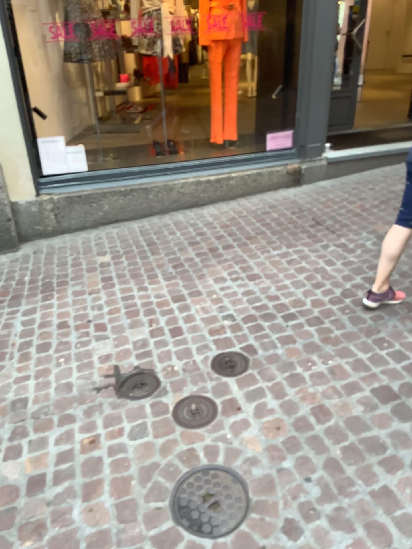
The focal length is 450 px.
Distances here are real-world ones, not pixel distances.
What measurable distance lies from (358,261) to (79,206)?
236 centimetres

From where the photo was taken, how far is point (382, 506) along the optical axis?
157 centimetres

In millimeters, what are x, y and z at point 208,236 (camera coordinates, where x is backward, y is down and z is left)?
(-3691, -269, -25)

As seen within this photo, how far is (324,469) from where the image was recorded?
1.72 metres

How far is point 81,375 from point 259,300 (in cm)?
115

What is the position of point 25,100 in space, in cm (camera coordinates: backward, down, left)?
(-354, -133, 142)

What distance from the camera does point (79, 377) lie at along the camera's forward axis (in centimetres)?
232

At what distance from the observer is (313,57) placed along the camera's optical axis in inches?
160

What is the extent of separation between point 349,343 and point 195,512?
1.21 meters

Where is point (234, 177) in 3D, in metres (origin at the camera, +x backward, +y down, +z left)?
(-4.32, -0.87, -0.28)

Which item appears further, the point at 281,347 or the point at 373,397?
the point at 281,347

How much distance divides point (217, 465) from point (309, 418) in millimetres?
456

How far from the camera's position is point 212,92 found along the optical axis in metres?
4.43

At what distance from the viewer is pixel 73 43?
12.0 feet

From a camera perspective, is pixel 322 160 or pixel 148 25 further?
pixel 322 160

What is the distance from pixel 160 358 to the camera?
241 cm

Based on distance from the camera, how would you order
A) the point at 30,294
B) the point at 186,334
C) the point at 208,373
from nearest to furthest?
1. the point at 208,373
2. the point at 186,334
3. the point at 30,294

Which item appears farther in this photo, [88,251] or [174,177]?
[174,177]

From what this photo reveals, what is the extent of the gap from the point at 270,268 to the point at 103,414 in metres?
1.57

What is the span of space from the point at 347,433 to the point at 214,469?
1.87ft

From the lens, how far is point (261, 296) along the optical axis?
2848mm

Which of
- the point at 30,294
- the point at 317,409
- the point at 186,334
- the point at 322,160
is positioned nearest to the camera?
the point at 317,409

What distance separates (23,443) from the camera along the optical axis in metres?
1.97
